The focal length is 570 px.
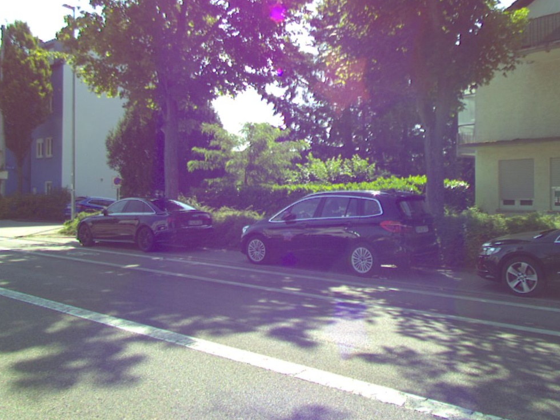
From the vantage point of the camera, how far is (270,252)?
12.5 m

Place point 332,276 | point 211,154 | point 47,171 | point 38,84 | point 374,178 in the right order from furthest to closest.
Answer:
1. point 47,171
2. point 38,84
3. point 374,178
4. point 211,154
5. point 332,276

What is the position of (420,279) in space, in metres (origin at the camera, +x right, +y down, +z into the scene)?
(2.60, 1.24, 10.66)

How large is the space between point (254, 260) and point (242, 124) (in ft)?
36.2

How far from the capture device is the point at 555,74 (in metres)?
18.4

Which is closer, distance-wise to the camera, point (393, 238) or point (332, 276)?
point (393, 238)

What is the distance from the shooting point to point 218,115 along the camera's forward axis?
27.5m

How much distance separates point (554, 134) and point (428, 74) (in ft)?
27.9

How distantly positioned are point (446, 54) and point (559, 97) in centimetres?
862

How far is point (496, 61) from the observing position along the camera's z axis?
455 inches

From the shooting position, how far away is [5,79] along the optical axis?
30.9 m

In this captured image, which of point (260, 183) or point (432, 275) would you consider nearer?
point (432, 275)

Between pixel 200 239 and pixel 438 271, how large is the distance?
21.6ft

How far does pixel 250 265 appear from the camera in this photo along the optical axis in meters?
12.8

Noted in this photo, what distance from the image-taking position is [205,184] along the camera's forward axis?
24.0m

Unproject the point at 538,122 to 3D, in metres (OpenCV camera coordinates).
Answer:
(8.61, -2.83, 18.89)

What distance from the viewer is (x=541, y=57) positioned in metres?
18.3

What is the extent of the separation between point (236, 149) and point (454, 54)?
13577 mm

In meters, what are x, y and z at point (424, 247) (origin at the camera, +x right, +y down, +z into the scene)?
(2.73, 0.68, 10.84)

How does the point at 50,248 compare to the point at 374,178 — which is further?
the point at 374,178

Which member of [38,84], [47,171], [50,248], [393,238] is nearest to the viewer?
[393,238]

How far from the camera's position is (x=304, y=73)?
37.3 metres

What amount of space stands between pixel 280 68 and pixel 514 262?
39.5 feet
